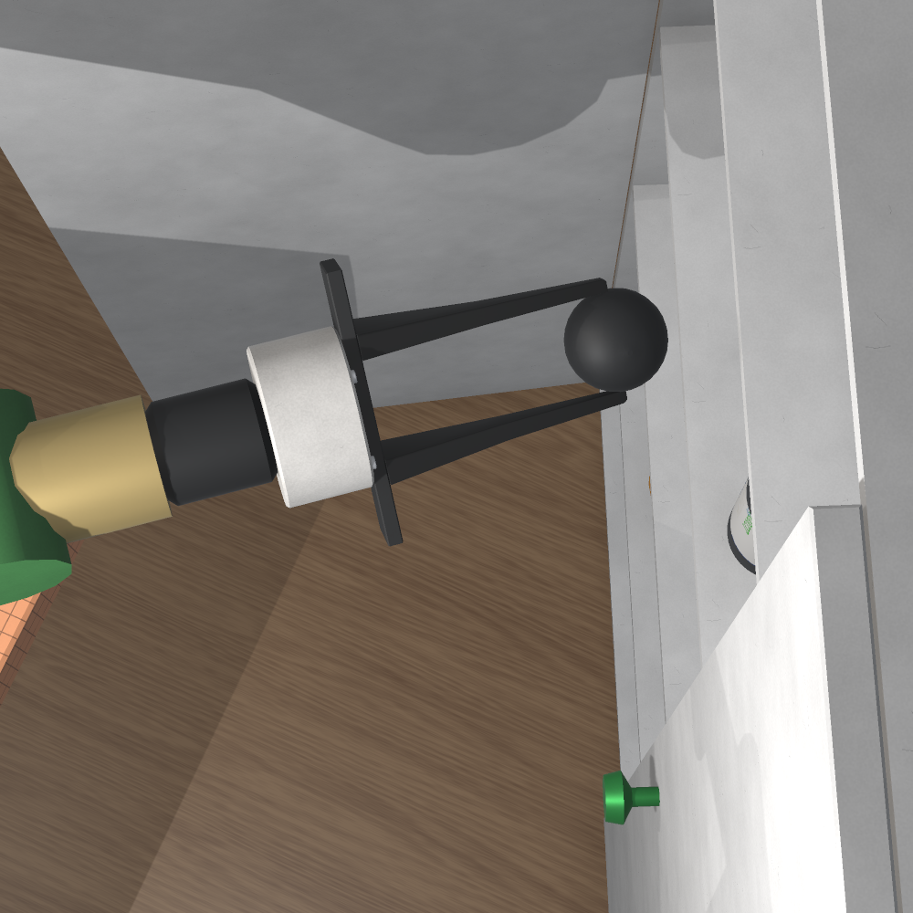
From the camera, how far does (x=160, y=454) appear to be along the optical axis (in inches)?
28.58

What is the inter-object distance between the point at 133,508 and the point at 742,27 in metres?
0.30

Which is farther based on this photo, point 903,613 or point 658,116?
point 658,116

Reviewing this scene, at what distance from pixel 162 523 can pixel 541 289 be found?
2.976 ft

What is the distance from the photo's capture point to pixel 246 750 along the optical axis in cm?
156.6

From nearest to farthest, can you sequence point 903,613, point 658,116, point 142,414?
point 903,613
point 142,414
point 658,116

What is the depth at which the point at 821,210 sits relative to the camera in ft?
2.52

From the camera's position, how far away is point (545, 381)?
63.65 inches

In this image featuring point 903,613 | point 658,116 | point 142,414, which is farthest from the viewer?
point 658,116

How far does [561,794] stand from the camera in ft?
5.09

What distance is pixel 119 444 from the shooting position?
0.72 meters

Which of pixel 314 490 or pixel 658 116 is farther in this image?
pixel 658 116

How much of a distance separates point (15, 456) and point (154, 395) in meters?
0.82

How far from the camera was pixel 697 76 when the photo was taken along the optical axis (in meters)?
1.01

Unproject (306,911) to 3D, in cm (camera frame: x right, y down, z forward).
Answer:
(-11.5, 34.9, 153.5)

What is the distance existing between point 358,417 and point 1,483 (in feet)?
0.42

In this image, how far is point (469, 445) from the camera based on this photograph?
759mm

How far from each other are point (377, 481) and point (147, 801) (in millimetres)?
871

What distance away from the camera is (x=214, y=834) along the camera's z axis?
5.087 ft

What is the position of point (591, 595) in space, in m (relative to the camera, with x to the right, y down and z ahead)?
(0.107, 0.111, 1.592)

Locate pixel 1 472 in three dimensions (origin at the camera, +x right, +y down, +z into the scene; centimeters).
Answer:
(-16.2, 0.6, 71.3)

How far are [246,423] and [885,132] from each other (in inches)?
10.83

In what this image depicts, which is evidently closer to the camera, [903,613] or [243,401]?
[903,613]
